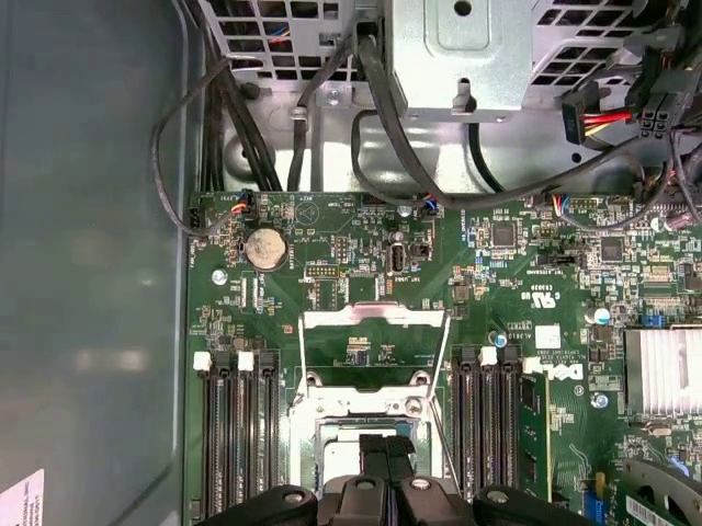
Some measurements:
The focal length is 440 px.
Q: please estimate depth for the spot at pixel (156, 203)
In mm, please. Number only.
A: 188
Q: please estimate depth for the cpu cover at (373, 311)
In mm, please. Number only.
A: 217
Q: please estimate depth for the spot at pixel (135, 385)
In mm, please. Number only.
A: 169
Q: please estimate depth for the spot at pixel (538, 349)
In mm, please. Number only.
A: 223
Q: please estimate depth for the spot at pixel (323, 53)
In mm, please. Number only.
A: 207
